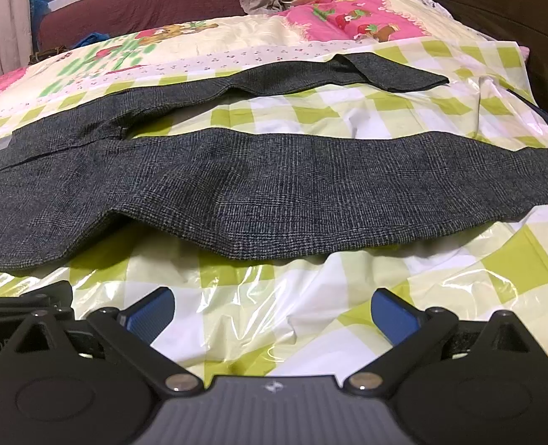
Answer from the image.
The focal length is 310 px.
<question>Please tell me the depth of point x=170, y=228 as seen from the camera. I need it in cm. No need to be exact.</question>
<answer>I'd estimate 21 cm.</answer>
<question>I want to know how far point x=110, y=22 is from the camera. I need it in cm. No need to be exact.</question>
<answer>Depth: 161 cm.</answer>
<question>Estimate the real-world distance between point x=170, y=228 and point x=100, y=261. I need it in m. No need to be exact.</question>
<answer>Close to 0.07 m.</answer>
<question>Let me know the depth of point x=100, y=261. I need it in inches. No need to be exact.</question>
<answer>8 in.</answer>
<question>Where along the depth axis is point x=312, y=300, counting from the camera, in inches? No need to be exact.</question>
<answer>Its depth is about 8 in.</answer>
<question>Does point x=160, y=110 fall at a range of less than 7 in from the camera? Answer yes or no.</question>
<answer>No.</answer>
